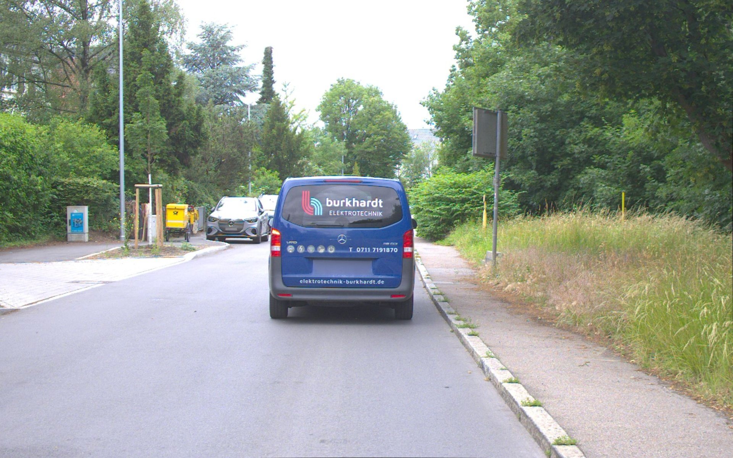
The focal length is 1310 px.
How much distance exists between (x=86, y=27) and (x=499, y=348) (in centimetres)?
3965

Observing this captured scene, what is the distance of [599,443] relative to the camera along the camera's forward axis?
789cm

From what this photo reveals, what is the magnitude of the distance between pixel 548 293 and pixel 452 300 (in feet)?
7.34

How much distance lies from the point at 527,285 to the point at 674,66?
13.8ft

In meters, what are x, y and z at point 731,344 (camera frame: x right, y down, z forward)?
(2.97, 0.97, 10.58)

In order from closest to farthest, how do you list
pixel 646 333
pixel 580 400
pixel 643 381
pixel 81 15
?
pixel 580 400 → pixel 643 381 → pixel 646 333 → pixel 81 15

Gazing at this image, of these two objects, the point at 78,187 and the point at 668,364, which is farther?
the point at 78,187

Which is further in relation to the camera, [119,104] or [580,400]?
[119,104]

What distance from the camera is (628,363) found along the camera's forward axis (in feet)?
40.6

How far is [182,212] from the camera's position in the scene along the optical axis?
142 ft

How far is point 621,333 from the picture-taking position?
14478 millimetres

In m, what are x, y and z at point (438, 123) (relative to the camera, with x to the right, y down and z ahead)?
(3.46, -4.71, 61.31)

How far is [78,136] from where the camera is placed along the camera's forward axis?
141 feet

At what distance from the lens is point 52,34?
49859 mm

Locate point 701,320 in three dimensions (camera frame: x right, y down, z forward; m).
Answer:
(2.85, 0.81, 11.06)

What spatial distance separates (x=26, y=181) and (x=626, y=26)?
21.8 meters

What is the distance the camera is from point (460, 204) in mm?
47403

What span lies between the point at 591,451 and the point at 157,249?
28.8 m

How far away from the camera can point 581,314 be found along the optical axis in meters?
15.8

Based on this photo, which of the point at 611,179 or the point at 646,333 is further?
the point at 611,179

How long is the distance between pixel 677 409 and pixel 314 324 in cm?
758

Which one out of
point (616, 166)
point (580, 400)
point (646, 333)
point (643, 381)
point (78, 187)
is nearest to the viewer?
point (580, 400)

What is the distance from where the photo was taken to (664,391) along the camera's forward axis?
10.5 meters
